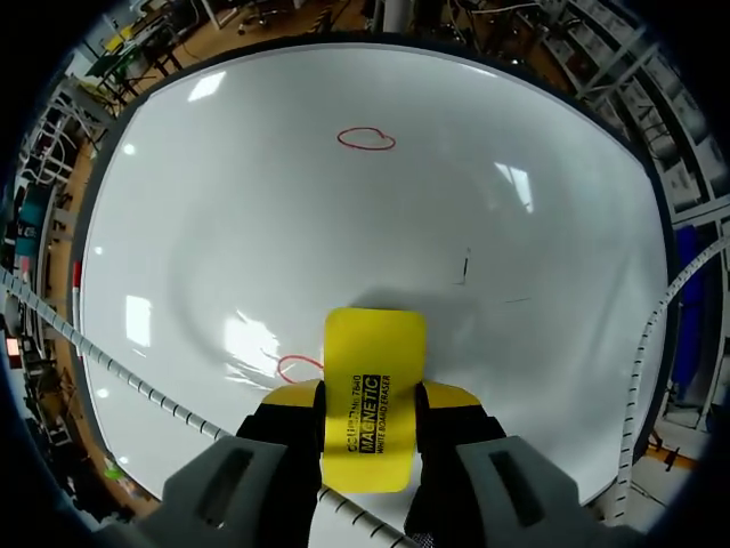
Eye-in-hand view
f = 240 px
Which has the lower depth value, the eraser near (375,389) or point (420,126)?
the eraser near (375,389)
Depth reading at point (175,218)?
14.6 cm
Work out how far point (481,340) is from the eraser near (375,389).
8.5 cm
Let me know the depth of point (481,340).
14.2 cm
How far is point (438,275) from where the picture was taken?
14.5 cm
What distance separates point (438,275) from point (175,218)?
21.0 cm
Estimate how far from the lens point (211,295) is.
14.1 cm
